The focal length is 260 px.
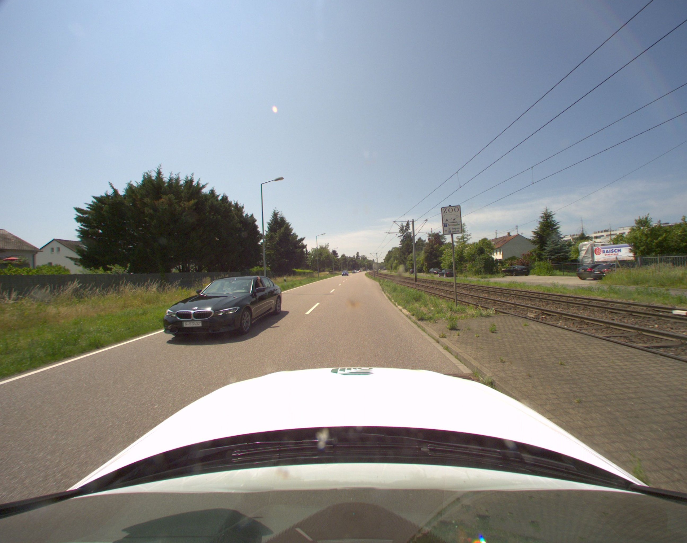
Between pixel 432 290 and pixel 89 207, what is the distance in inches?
1136

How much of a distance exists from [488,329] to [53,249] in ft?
215

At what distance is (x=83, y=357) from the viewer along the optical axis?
5.02 m

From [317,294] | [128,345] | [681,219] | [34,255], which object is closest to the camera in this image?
[128,345]

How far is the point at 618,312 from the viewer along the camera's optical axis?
27.0ft

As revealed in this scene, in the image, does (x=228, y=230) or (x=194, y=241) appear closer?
(x=194, y=241)

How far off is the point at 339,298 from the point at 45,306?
445 inches

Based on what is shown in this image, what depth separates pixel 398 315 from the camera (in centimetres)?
874

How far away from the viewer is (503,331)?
555 centimetres

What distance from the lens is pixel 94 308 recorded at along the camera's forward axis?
989cm

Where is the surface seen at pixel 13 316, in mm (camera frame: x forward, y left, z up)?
(7567, 9854, -1359)

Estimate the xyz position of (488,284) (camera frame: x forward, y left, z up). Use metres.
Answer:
(20.52, -11.20, -1.18)

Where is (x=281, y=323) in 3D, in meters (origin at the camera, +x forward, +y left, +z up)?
(7.77, 2.01, -1.60)

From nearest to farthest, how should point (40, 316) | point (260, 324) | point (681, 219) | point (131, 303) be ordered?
point (260, 324), point (40, 316), point (131, 303), point (681, 219)

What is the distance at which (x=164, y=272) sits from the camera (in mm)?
22585

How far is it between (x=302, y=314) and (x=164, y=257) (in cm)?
1940

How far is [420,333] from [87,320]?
10.8 m

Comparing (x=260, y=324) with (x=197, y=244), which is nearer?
(x=260, y=324)

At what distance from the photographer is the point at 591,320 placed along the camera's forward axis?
23.0ft

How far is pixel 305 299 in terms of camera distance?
1457 cm

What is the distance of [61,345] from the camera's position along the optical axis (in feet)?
16.8

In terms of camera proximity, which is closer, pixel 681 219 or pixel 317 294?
pixel 317 294

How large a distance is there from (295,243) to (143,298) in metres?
48.0
